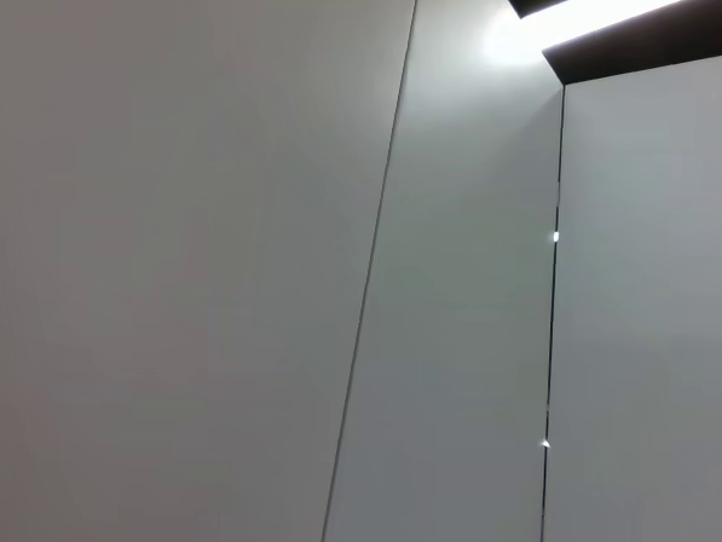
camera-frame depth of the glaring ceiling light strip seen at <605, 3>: 263 cm
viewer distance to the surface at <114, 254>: 45 cm
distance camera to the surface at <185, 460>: 47 cm
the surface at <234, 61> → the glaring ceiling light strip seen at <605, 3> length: 242 cm
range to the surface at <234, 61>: 55 cm
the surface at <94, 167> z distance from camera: 45 cm
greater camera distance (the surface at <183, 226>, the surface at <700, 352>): The surface at <700, 352>
